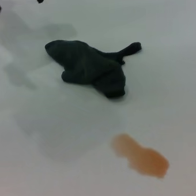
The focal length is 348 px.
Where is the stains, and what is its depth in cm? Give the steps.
Pixel: (141, 156)
Edges: (112, 141), (166, 172)
Size in the image = sqrt((166 - 112)^2 + (172 - 141)^2) = 62 px
Real size: about 6.6 cm
Depth = focal length * real size / size in the image = 348 * 6.6 / 62 = 37.0 cm
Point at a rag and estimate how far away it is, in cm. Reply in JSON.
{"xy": [87, 67], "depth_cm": 45.0}
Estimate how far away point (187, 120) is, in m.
0.418
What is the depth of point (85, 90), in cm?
45.6
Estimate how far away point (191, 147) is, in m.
0.384
